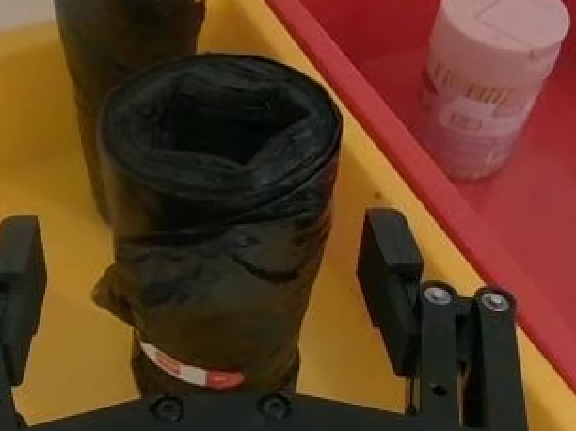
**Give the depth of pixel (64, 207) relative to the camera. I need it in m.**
roughly 0.315m

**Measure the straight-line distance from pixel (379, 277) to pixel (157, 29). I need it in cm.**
roughly 12.2cm

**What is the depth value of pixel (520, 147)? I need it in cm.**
roughly 37.7cm

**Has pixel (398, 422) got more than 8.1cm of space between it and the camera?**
yes

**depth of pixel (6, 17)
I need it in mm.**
roughly 274mm

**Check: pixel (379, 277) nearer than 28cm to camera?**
yes

